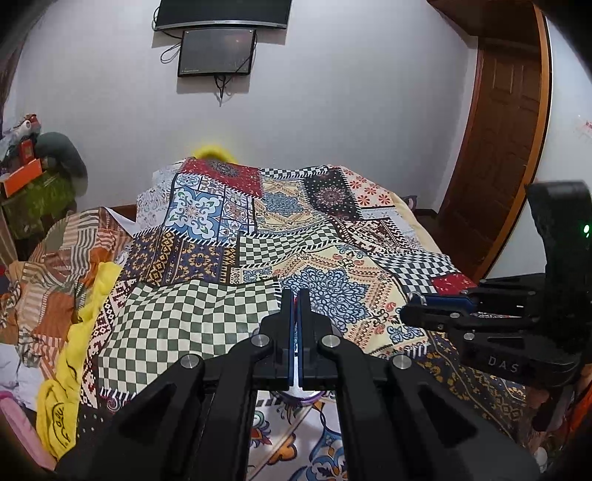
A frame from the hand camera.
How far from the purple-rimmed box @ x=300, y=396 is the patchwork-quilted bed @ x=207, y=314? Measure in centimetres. 16.0
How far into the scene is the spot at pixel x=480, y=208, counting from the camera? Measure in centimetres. 146.8
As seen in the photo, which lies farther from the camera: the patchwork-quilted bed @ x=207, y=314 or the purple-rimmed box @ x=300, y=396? patchwork-quilted bed
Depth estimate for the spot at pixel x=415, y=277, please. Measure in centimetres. 34.1
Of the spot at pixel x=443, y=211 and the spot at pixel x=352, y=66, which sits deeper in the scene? spot at pixel x=443, y=211
